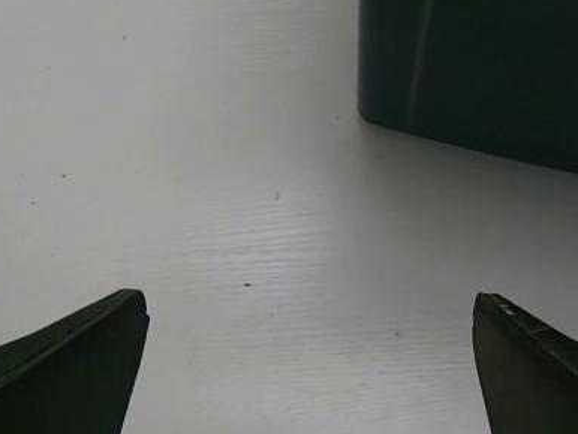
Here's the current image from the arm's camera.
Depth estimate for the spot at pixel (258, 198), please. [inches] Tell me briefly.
Maybe 16.0 inches.
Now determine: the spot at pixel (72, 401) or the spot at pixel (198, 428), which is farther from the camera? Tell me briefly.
The spot at pixel (198, 428).
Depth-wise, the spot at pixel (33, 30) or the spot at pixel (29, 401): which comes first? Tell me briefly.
It's the spot at pixel (29, 401).
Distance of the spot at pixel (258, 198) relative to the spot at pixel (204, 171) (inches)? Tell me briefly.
Around 1.7 inches, point to point.
